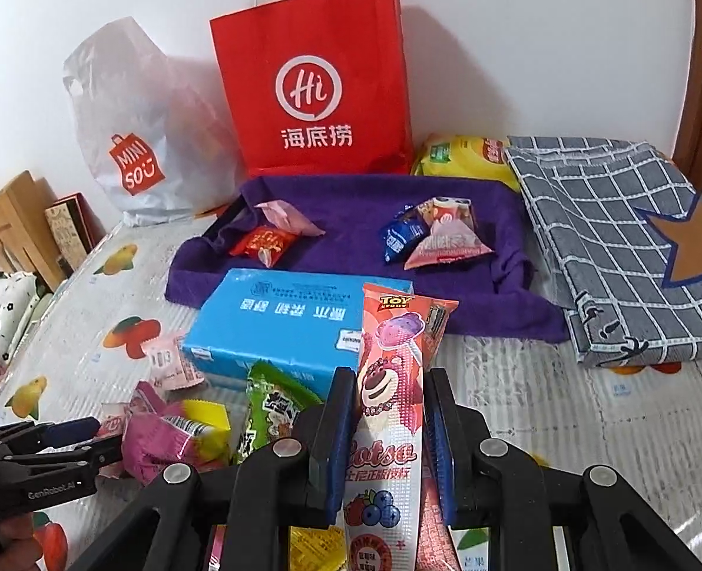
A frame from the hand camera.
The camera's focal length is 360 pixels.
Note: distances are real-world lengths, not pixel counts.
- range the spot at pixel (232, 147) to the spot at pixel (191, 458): 17.6in
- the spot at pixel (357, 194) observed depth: 17.6in
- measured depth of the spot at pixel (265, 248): 14.5in
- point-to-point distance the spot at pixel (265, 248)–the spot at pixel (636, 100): 22.5in
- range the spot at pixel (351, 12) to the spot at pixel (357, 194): 8.8in
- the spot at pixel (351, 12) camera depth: 12.0in
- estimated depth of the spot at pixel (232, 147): 19.5in
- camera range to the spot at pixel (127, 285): 15.9in
